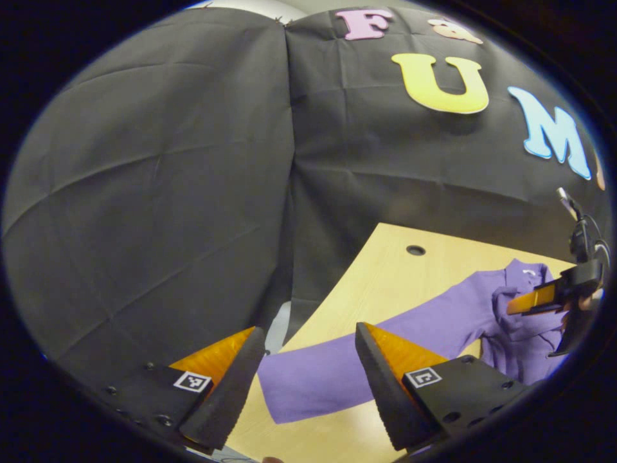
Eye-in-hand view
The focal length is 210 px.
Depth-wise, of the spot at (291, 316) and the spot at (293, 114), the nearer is the spot at (293, 114).
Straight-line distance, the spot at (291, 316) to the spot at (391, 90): 56.6 inches.
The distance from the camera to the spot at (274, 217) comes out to 37.5 inches.
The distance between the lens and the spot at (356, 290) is 15.8 inches.
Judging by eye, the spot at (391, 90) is 22.9 inches from the camera.
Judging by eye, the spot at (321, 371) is 8.8 inches from the camera.
